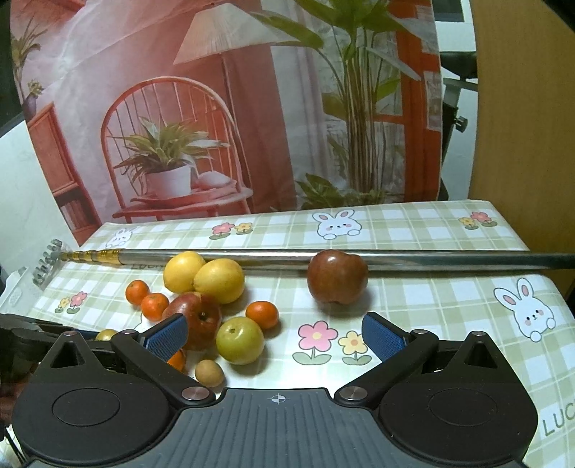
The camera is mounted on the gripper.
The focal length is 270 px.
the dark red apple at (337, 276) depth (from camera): 10.4 in
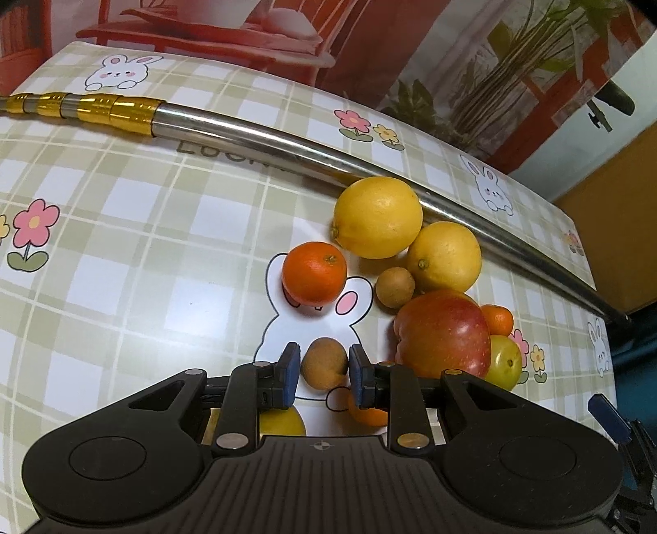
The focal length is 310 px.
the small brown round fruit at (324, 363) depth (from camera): 6.1 in
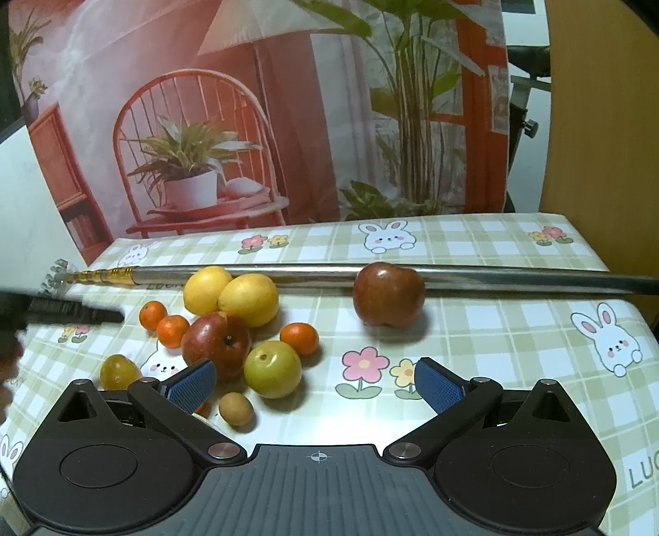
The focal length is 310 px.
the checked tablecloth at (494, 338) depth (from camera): 9.9 in
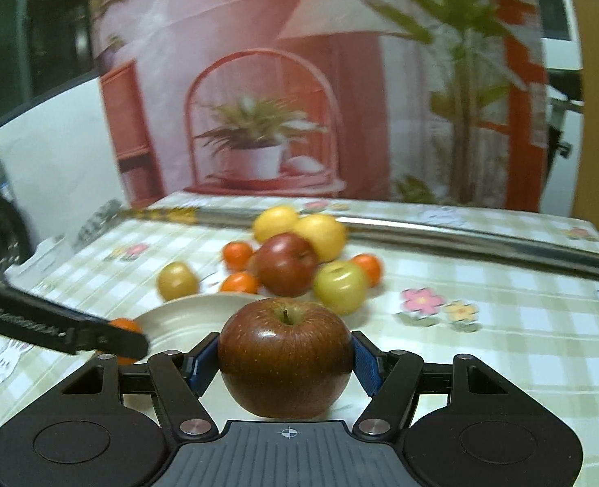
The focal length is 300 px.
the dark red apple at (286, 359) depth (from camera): 4.3 in
